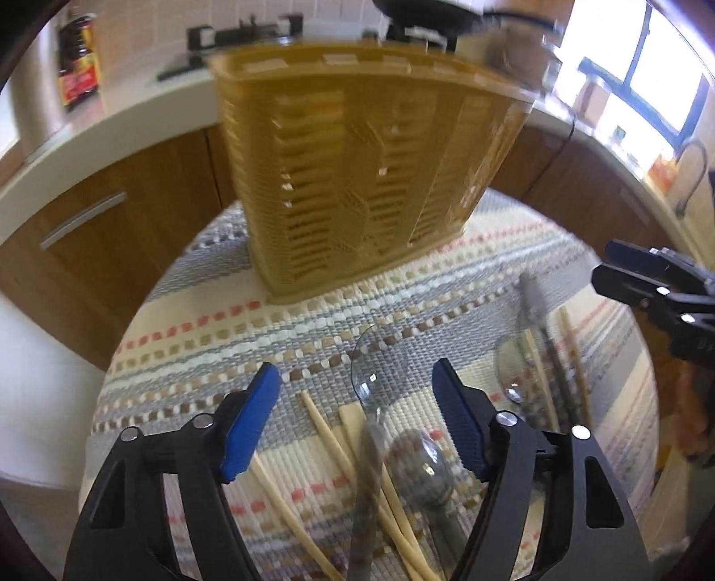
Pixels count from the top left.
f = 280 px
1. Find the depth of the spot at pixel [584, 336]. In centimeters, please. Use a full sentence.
In camera coordinates, the spot at pixel [584, 336] has a depth of 20.3 cm.
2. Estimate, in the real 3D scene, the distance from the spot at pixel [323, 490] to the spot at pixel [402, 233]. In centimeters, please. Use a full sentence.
The real-world distance between the spot at pixel [323, 490] and the spot at pixel [402, 233] is approximately 16.6 cm.
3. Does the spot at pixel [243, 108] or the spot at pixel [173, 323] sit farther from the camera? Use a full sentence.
Seen from the camera, of the spot at pixel [243, 108] and the spot at pixel [173, 323] the further one is the spot at pixel [173, 323].
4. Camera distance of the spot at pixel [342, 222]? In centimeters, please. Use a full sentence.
The distance between the lens and the spot at pixel [342, 222] is 14.0 cm.
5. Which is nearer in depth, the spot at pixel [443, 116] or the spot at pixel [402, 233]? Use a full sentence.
Weighing the spot at pixel [443, 116] against the spot at pixel [402, 233] for camera distance, the nearer is the spot at pixel [443, 116].
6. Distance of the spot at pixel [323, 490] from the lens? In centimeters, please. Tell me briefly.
The depth of the spot at pixel [323, 490] is 12.6 cm.
